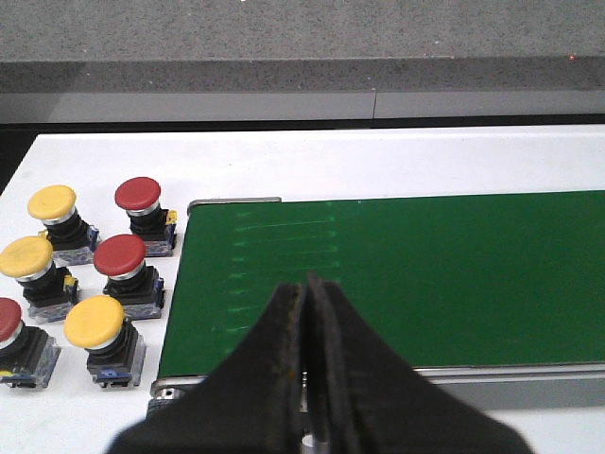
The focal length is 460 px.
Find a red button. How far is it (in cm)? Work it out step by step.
Position in the image: (119, 256)
Opposite edges: (94, 257), (145, 253)
Span in pixels = sqrt((145 - 94)^2 + (257 - 253)^2) = 51 px
True span: about 3.7 cm
Depth = focal length * true span / span in pixels = 460 * 3.7 / 51 = 33.4 cm
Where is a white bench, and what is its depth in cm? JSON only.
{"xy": [312, 161], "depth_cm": 53.1}
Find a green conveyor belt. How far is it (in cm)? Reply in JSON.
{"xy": [397, 274], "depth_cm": 33.8}
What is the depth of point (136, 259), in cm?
34.7
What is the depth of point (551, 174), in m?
0.508
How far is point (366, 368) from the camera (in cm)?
7.5
